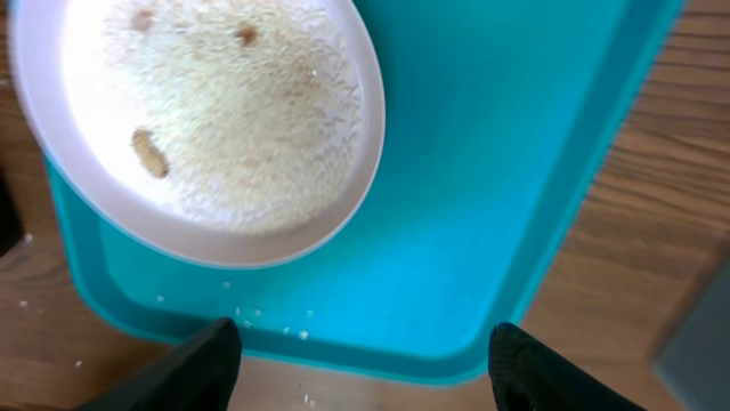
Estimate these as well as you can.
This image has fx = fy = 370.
Tell me the sideways distance I'd have to cover to line up with the rice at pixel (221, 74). Use cm. Reply in plain English. The TCP must translate sideways to align with the rice, by 7.3 cm to the left.
What's the depth of the rice in this frame (cm)? Reply in plain English. The rice appears at a camera distance of 18.8 cm.
wrist camera: gripper needs up or down to point at the rice? Reply in plain English. In my own camera frame, to point at the rice I have to go up.
